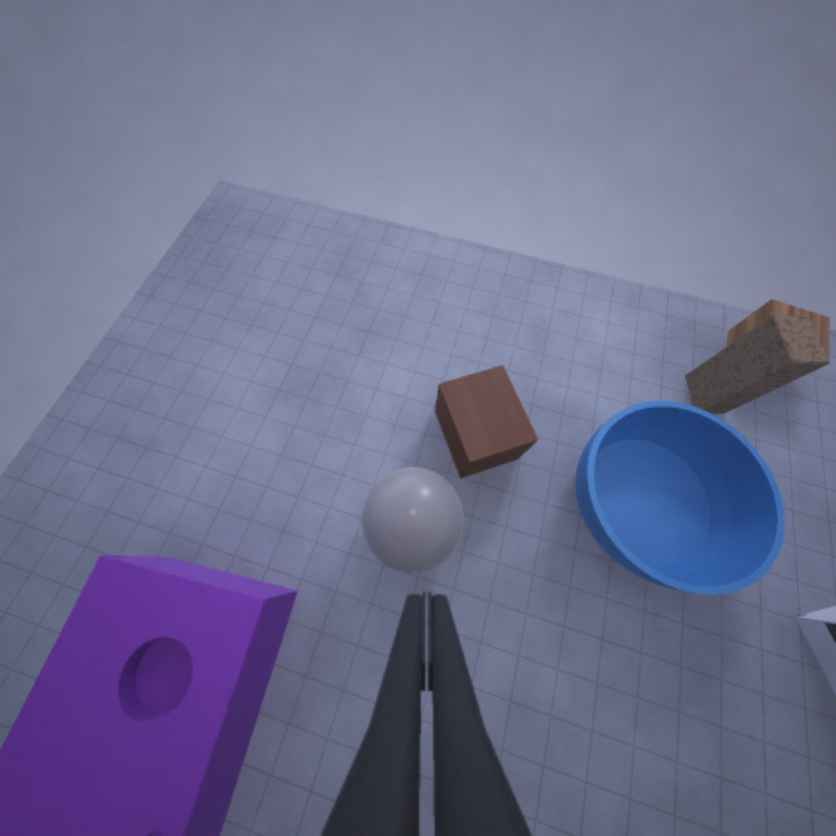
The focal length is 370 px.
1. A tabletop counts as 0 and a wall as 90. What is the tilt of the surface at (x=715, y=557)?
67 deg
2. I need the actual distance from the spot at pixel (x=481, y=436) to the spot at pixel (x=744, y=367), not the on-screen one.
16 cm
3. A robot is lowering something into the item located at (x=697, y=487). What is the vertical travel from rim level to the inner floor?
3 cm
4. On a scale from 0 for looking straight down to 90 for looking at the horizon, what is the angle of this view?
21 deg
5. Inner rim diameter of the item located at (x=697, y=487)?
9 cm
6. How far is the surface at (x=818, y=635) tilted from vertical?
0 deg
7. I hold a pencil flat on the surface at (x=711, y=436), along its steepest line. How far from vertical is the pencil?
6 deg
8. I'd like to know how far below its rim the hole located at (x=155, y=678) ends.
1 cm
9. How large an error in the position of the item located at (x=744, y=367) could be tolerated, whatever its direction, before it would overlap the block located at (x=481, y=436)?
12 cm
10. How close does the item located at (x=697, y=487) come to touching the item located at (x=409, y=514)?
6 cm
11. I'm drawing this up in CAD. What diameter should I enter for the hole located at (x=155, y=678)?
3 cm
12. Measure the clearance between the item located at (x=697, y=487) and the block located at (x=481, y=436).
3 cm
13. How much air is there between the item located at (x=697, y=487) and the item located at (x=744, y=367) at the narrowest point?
3 cm
